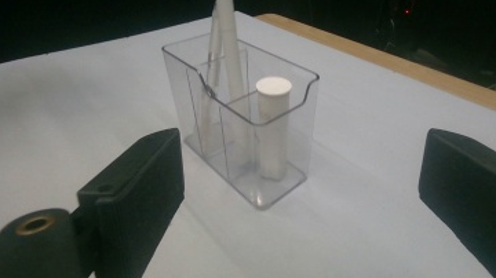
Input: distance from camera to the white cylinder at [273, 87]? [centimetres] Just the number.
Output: 22.1
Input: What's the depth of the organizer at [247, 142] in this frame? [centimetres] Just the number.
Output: 20.7
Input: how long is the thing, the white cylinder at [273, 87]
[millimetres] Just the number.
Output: 76
